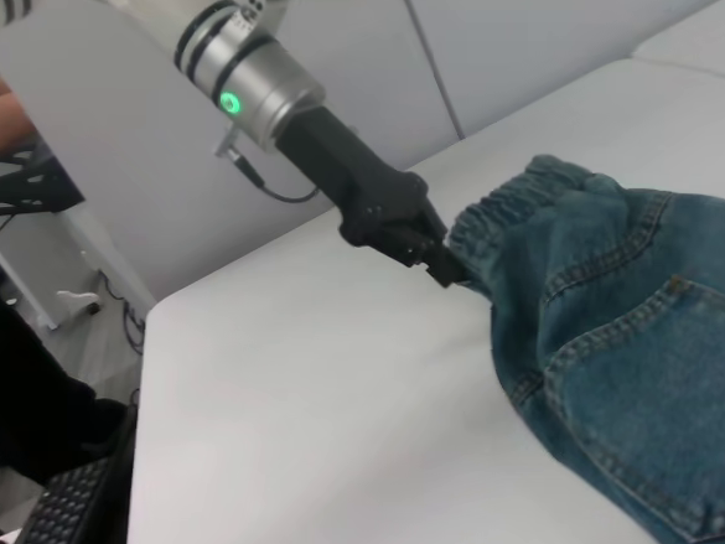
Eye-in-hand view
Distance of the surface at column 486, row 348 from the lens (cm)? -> around 48.9 cm
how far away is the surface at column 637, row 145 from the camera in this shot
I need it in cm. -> around 63.6 cm
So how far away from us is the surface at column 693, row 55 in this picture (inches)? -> around 29.2 in
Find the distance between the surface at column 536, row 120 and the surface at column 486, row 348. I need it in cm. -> around 37.4 cm
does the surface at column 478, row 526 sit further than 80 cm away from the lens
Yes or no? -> no
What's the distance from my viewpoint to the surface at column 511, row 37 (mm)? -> around 804 mm
